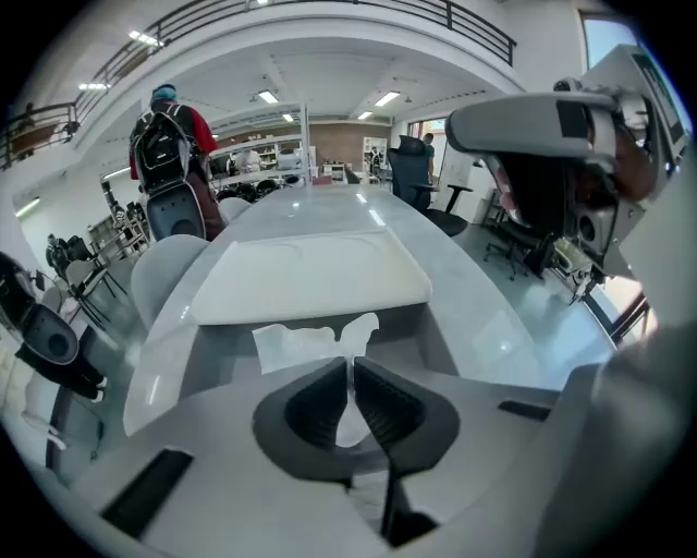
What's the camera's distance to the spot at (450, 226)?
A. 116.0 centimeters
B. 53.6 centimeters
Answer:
A. 116.0 centimeters
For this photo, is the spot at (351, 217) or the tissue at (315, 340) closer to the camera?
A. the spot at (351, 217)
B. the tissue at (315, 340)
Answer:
B. the tissue at (315, 340)
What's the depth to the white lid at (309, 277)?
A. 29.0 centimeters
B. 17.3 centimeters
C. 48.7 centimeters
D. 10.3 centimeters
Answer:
B. 17.3 centimeters
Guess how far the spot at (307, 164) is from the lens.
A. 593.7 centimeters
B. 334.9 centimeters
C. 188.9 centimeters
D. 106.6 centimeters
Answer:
C. 188.9 centimeters
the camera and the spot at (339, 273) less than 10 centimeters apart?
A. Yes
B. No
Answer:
B. No
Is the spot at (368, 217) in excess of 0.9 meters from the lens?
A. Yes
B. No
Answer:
B. No
